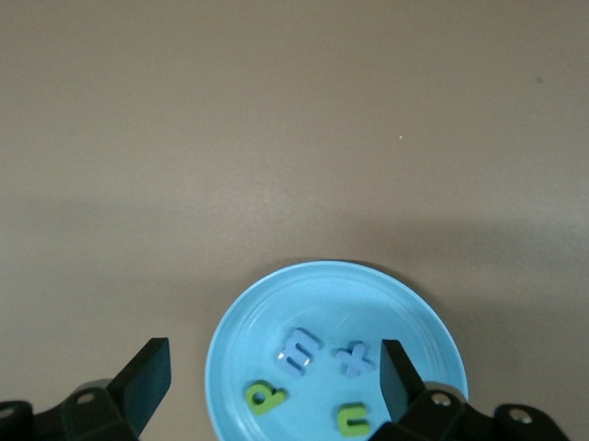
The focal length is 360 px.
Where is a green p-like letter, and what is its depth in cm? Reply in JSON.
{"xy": [262, 397], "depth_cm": 30.0}
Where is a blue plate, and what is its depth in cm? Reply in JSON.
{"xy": [287, 337], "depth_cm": 29.6}
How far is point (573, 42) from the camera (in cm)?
26.6
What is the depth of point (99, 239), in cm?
33.0
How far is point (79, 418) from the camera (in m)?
0.095
